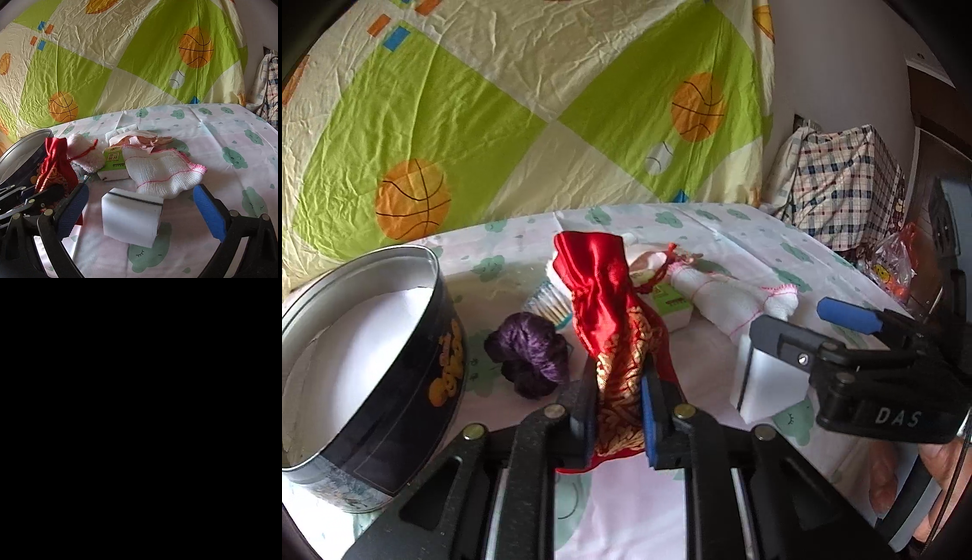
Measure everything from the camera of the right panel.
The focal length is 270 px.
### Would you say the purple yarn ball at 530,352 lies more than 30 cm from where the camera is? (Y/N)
N

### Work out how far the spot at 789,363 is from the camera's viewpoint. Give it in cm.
Maybe 9.9 cm.

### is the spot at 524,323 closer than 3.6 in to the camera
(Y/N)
N

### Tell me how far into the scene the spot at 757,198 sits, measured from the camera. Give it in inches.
Roughly 22.4 in.

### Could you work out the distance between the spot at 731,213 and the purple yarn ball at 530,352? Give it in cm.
They're about 51.6 cm apart.

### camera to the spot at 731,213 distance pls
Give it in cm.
Close to 51.4 cm.

